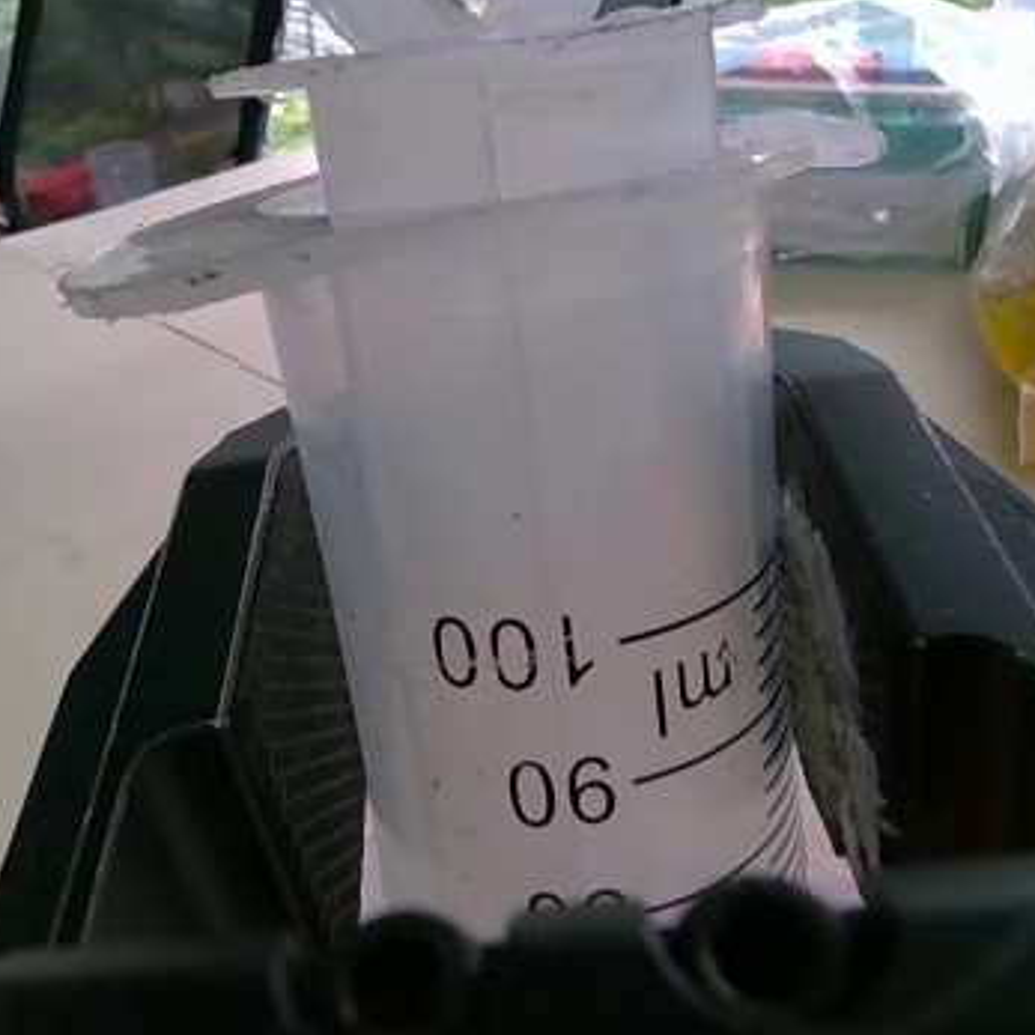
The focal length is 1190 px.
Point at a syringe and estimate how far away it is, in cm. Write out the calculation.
Position in the image: (520, 553)
Edge pixels: (64, 295), (765, 292)
Apparent size = √((765 − 64)² + (295 − 292)²) = 701 px
Physical size ≈ 4.4 cm
Distance = focal length × physical size ÷ apparent size = 1190 × 4.4 ÷ 701 = 7.5 cm
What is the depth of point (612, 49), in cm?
6.8
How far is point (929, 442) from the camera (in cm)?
7.4
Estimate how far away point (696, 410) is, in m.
0.075
